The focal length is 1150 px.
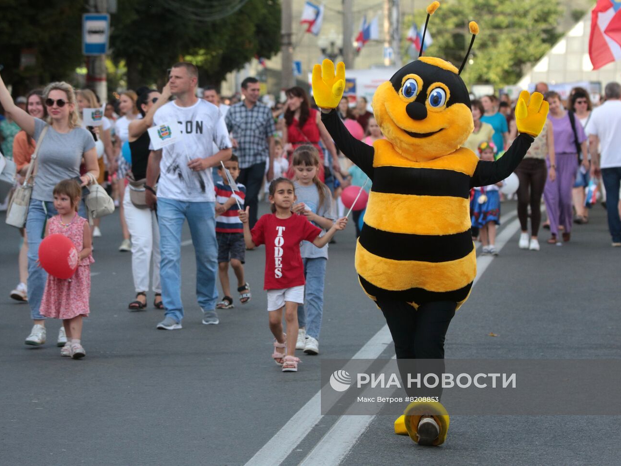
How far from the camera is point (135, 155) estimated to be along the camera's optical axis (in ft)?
33.7

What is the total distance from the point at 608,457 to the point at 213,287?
14.7 feet

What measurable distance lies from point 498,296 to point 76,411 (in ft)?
16.8

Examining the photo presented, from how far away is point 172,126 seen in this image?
881 centimetres

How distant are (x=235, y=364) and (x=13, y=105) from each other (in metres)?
2.46

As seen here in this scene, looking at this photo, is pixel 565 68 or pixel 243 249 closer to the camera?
pixel 243 249

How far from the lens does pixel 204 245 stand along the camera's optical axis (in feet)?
30.0

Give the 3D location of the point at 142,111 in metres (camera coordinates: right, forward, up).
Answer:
(-1.57, 10.72, 1.13)

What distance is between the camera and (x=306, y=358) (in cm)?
768

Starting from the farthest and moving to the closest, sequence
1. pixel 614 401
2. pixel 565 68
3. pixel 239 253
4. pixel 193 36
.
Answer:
pixel 565 68
pixel 193 36
pixel 239 253
pixel 614 401

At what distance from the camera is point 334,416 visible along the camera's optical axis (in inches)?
238

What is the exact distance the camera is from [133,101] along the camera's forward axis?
13668mm

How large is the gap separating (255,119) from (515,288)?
438cm

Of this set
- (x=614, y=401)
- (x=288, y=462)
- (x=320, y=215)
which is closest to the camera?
(x=288, y=462)

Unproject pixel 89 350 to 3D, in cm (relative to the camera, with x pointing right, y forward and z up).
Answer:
(-156, 809, -83)

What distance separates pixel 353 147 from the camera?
5.70 metres

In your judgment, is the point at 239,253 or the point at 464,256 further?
the point at 239,253

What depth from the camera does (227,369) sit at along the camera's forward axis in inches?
288

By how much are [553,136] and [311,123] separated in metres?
3.19

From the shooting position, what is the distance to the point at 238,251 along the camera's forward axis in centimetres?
1037

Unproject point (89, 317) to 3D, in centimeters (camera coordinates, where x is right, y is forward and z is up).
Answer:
(-182, 949, -70)

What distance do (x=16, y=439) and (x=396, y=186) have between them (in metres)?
2.25

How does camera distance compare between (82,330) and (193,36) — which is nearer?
(82,330)
